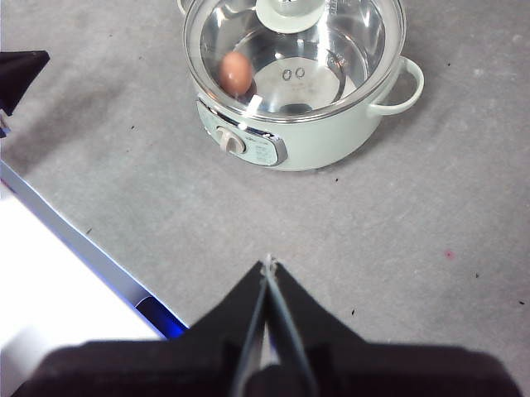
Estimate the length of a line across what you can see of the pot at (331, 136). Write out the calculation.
Physical size ≈ 23.9 cm
Opposite edges: (195, 86), (424, 86)
Size in pixels = 424 - 195 = 229 px
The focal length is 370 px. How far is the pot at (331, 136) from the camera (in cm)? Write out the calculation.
Distance = focal length · physical size / size in pixels = 370 · 23.9 / 229 = 38.6 cm
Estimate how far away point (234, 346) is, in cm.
6.9
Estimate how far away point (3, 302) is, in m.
0.459
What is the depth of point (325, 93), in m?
0.506
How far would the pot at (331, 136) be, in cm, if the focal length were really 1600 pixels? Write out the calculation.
Distance = focal length · physical size / size in pixels = 1600 · 23.9 / 229 = 167.0 cm
